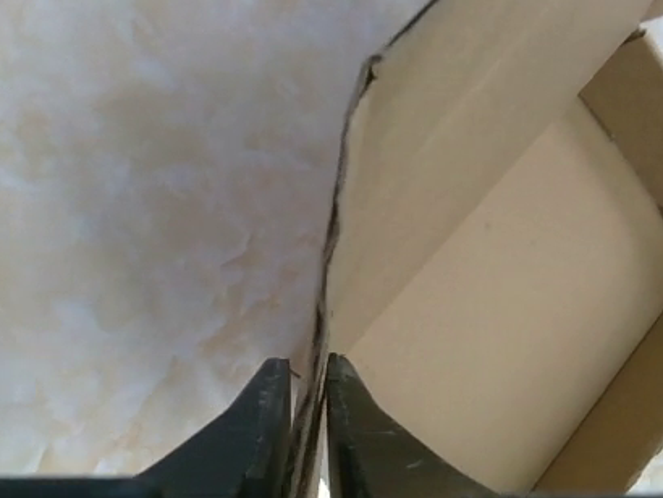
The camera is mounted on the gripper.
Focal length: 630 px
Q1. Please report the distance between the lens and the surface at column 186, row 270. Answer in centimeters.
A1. roughly 32.5 centimeters

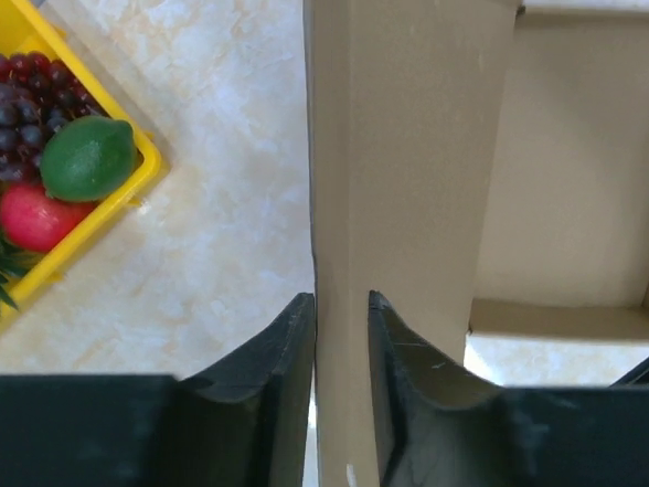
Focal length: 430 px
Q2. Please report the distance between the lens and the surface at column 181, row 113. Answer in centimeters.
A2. roughly 46.7 centimeters

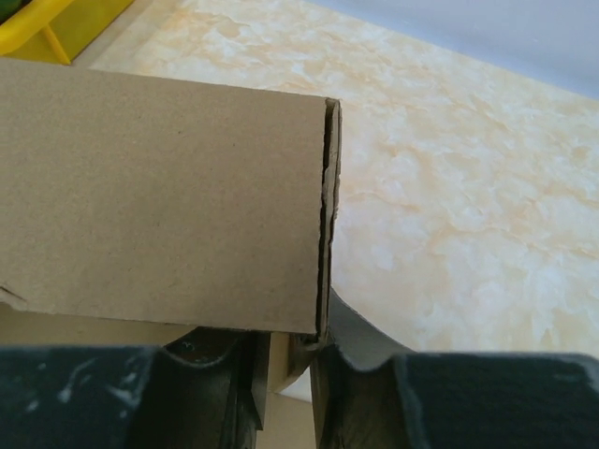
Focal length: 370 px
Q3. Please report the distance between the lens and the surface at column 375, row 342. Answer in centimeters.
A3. roughly 7.8 centimeters

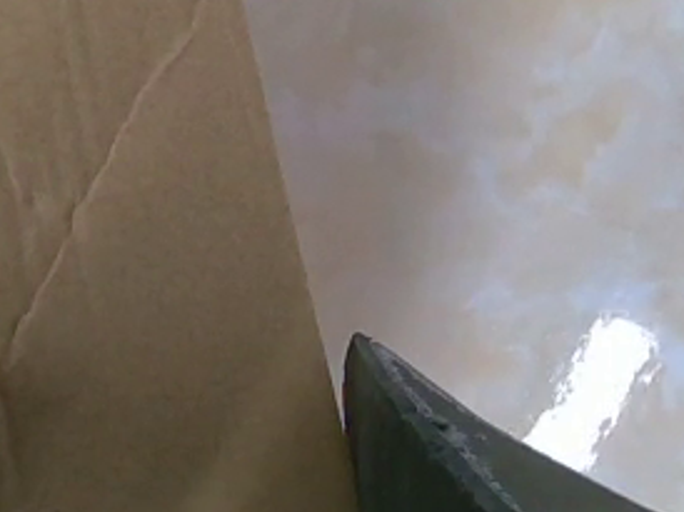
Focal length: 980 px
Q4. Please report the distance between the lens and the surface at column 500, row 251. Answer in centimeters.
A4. roughly 28.8 centimeters

